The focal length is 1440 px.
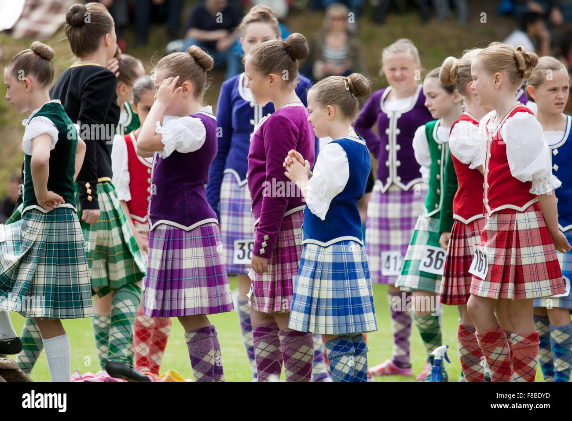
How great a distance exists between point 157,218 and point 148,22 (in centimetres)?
1436

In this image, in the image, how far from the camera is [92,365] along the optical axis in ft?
26.2

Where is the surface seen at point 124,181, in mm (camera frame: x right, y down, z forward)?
(-827, -147, 7336)

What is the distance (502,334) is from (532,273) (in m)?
0.36

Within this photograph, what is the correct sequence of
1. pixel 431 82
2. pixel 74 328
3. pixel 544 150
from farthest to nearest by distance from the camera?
pixel 74 328
pixel 431 82
pixel 544 150

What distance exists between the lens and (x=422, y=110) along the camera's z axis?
318 inches

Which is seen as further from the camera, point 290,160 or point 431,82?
point 431,82

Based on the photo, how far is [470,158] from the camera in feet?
19.5

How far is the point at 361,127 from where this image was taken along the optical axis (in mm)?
8867

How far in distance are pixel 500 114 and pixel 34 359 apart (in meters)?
2.43

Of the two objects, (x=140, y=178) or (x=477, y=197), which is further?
(x=140, y=178)

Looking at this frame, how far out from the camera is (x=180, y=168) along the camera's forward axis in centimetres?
572

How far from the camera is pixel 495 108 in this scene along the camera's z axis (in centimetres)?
561

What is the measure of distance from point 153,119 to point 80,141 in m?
0.62

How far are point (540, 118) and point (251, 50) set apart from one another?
1.75 metres

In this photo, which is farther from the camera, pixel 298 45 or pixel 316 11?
pixel 316 11

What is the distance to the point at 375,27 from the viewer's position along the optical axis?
853 inches

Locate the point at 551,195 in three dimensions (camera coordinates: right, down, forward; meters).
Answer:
(1.00, -0.06, 5.41)

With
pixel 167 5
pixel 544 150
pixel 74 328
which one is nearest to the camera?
pixel 544 150

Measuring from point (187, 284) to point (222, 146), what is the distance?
1.96 m

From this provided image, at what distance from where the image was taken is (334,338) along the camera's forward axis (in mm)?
5453

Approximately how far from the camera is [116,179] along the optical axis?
288 inches

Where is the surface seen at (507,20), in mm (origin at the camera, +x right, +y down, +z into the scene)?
(3363, -2882, 21781)
